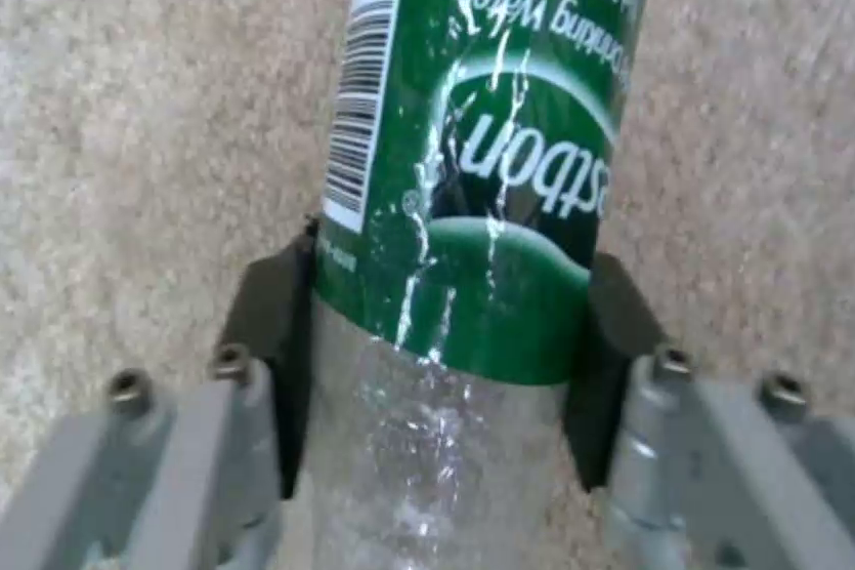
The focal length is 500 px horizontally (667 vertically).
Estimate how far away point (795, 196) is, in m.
0.132
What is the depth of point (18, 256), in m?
0.142
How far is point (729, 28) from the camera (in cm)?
13.4
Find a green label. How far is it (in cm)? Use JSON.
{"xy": [499, 1], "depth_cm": 8.4}
